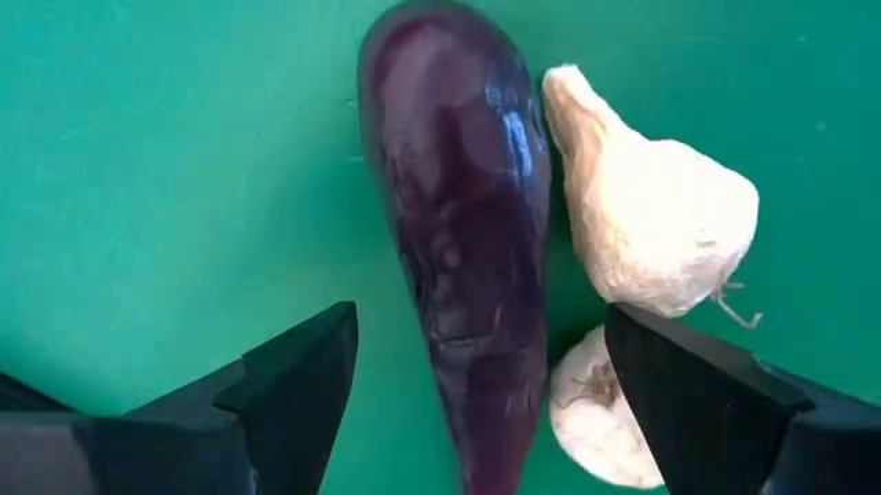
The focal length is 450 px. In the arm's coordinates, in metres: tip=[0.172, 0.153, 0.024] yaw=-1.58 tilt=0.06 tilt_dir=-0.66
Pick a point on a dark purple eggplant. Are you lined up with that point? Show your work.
Dark purple eggplant: pixel (461, 261)
Where the gripper would land: (485, 329)
Offset right in the picture ≈ -0.006 m
Offset up in the picture ≈ 0.021 m
Picture right, in the arm's axes = (cos(yaw), sin(yaw)) = (cos(-1.58), sin(-1.58)) = (-0.009, -1.000)
Picture up, in the arm's axes = (-sin(yaw), cos(yaw)) = (1.000, -0.009)
Move = offset right × picture right + offset up × picture up = -0.006 × (-0.009, -1.000) + 0.021 × (1.000, -0.009) = (0.021, 0.006) m
New position = tip + move = (0.172, 0.153) + (0.021, 0.006) = (0.193, 0.159) m
Distance to move = √(0.021² + 0.006²) = 0.022 m
Lined up (within 0.02 m)? 0.022 ≥ 0.02, so no
